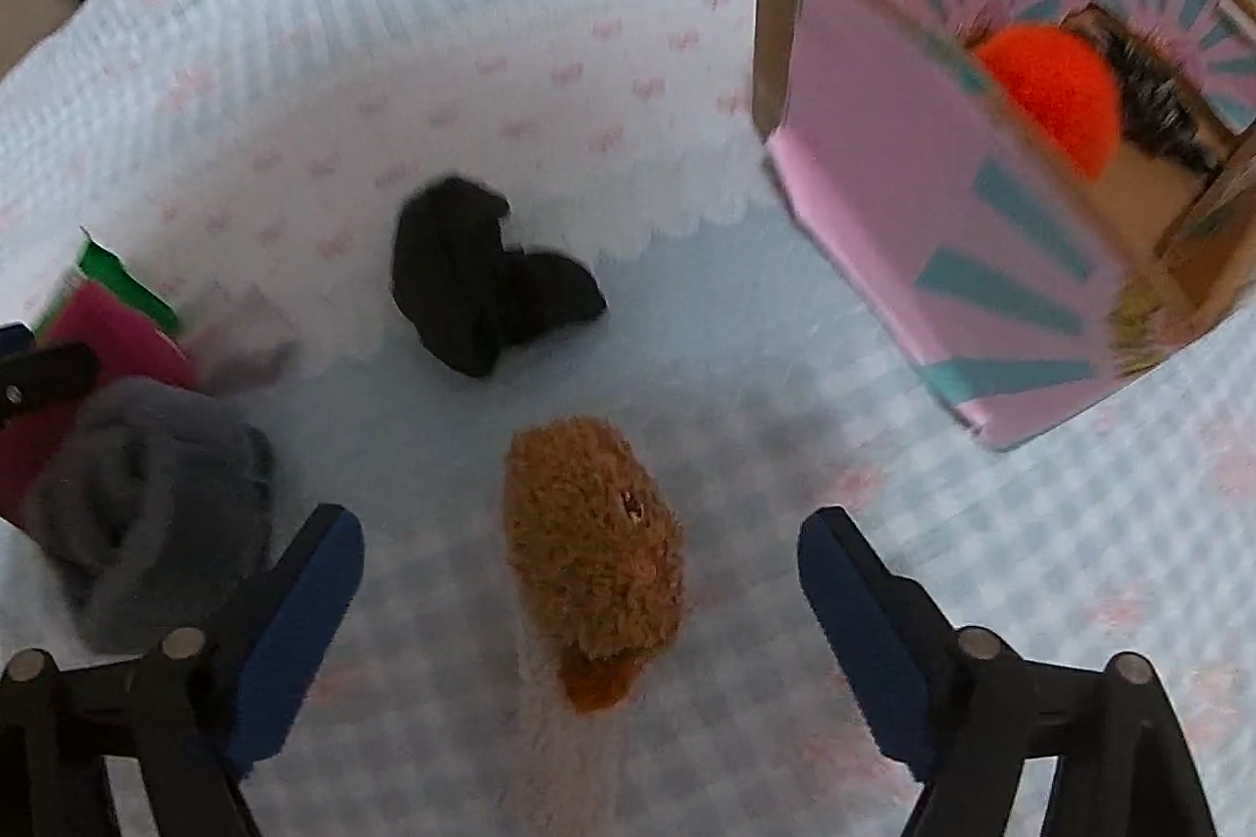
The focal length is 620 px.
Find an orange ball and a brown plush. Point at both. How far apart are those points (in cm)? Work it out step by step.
Orange ball: pixel (1052, 73), depth ≈ 15.8 cm
Brown plush: pixel (594, 536), depth ≈ 14.2 cm
Gap across the image ≈ 22.2 cm
Depth gap = 15.8 − 14.2 = 1.6 cm
Total distance = √(gap across the image² + depth gap²) = √(22.2² + 1.6²) = 22.3 cm
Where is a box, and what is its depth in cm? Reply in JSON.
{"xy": [1029, 286], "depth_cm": 12.3}
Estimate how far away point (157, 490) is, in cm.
14.2
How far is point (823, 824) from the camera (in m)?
0.13
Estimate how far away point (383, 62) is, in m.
0.28
